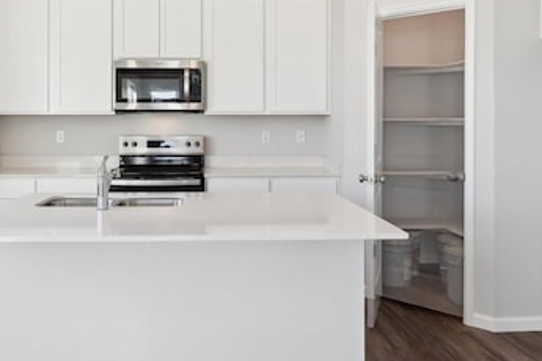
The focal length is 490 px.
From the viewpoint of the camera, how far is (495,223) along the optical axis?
3.19 meters

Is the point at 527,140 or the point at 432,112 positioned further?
the point at 432,112

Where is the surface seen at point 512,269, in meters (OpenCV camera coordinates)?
(1.42, 0.51, 3.24)

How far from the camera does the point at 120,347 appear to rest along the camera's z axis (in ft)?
6.54

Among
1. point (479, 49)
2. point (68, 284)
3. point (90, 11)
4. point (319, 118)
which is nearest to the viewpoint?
point (68, 284)

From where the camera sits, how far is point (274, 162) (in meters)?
4.42

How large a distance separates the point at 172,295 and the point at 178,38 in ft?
8.20

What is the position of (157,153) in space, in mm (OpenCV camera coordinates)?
(-980, -238, 4144)

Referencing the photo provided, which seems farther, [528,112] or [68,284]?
[528,112]

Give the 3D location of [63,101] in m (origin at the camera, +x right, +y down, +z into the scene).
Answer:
(-1.70, -0.65, 3.82)

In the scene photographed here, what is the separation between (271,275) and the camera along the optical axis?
206 cm

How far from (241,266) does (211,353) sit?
37 centimetres

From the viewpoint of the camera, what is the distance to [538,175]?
10.4 ft

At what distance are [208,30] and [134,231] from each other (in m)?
2.63

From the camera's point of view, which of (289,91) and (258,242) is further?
(289,91)

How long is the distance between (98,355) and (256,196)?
1.05 metres

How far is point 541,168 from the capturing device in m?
3.18

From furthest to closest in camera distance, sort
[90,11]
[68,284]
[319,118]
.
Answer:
[319,118]
[90,11]
[68,284]

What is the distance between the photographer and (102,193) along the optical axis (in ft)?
6.78

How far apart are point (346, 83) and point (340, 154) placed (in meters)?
0.54

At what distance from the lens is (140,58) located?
3.83m

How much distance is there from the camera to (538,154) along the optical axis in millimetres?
3168

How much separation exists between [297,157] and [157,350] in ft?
8.77
